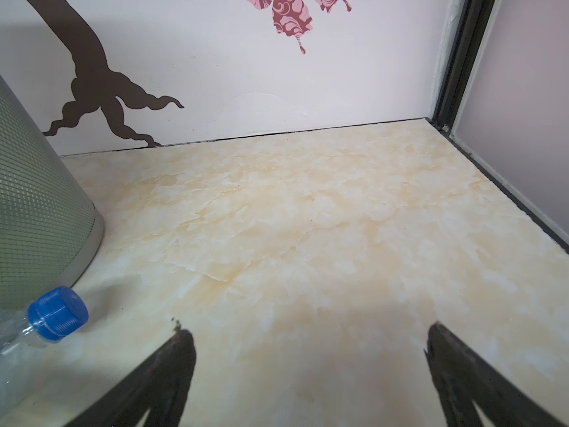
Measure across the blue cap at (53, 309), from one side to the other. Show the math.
True span ≈ 3.1 cm
Opposite edges: (44, 295), (69, 333)
Span in the image = √((69 − 44)² + (333 − 295)²) = 45 px
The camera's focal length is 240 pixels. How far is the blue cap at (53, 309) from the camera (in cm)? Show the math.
Distance = focal length × true span / span in the image = 240 × 3.1 / 45 = 16.5 cm
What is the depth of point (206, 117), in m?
0.443
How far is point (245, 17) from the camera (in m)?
0.370
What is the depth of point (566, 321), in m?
0.178
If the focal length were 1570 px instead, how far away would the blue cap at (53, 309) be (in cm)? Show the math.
Distance = focal length × true span / span in the image = 1570 × 3.1 / 45 = 108.2 cm
